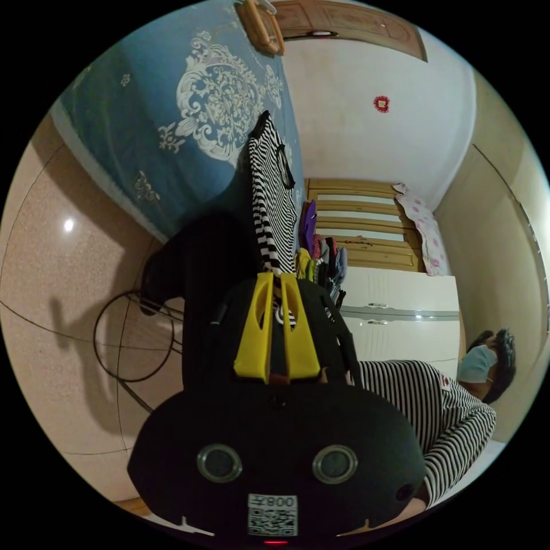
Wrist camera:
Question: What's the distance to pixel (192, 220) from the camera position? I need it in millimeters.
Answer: 356 millimeters

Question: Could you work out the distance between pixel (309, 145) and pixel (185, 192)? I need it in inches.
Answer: 113.3 inches

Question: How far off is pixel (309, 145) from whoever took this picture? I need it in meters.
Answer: 2.121 meters

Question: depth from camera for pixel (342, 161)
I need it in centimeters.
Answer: 226.0 centimeters

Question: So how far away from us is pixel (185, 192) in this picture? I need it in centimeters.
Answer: 27.6 centimeters

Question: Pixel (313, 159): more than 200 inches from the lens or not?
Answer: no

